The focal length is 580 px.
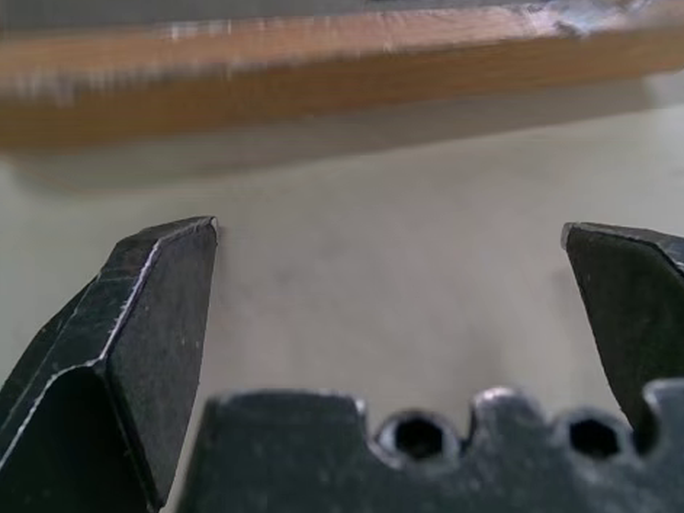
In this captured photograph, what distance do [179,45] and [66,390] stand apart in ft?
0.232

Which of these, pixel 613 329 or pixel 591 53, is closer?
pixel 613 329

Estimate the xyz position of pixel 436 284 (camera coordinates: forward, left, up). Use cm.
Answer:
(11.8, -1.9, -0.6)

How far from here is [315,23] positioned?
116mm

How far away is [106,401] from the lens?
0.204 feet

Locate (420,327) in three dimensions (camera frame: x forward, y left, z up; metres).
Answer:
(0.114, -0.016, -0.014)

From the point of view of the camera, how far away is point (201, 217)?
105 millimetres

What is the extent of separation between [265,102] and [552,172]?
0.071 meters

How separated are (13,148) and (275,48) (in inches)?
2.13

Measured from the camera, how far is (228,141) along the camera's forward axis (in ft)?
0.406

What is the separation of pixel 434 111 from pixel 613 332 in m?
0.071

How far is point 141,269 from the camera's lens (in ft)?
0.241

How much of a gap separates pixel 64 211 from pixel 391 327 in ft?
0.218

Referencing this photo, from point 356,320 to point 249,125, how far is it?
4.9 centimetres

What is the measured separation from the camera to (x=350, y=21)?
0.386 ft

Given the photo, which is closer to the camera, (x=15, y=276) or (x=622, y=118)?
(x=15, y=276)

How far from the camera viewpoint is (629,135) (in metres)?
0.147

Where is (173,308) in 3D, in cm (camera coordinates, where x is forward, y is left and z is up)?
(8.0, 2.3, -0.7)

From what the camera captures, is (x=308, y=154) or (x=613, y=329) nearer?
(x=613, y=329)

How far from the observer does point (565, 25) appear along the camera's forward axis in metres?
0.129

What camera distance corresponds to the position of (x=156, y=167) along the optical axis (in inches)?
4.64
